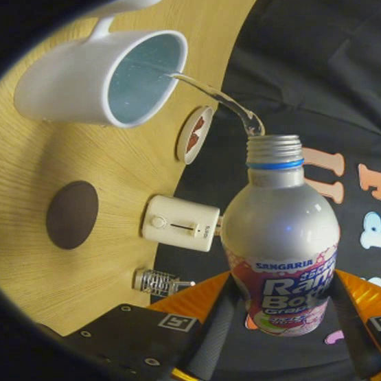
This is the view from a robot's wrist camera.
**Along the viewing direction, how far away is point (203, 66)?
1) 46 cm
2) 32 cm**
1)

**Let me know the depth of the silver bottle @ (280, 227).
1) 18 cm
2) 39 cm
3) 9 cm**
3)

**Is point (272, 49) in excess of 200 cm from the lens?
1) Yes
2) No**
2)

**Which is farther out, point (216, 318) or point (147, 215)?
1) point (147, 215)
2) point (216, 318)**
1)

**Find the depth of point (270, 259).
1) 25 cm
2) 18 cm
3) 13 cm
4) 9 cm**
4)

